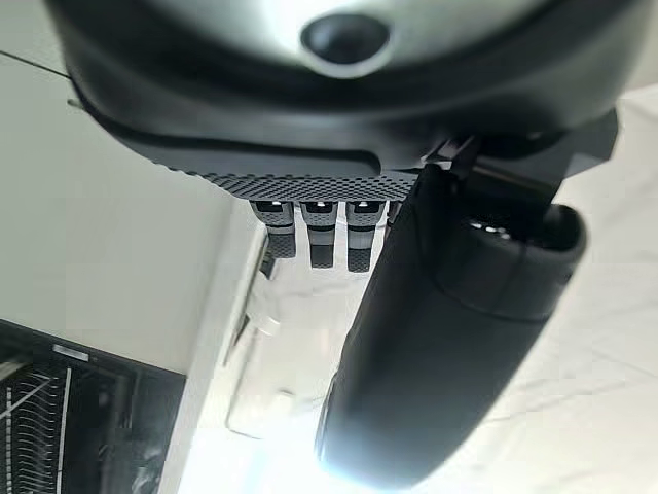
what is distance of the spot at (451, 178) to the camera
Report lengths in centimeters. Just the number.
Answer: 6.1
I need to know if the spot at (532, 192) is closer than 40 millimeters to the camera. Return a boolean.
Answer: false
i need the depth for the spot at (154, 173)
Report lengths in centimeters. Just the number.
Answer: 45.3
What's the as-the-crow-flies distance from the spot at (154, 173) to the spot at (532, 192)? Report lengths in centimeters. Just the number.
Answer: 51.4
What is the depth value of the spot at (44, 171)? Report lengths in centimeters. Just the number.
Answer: 44.3
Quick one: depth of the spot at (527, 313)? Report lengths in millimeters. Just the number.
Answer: 61
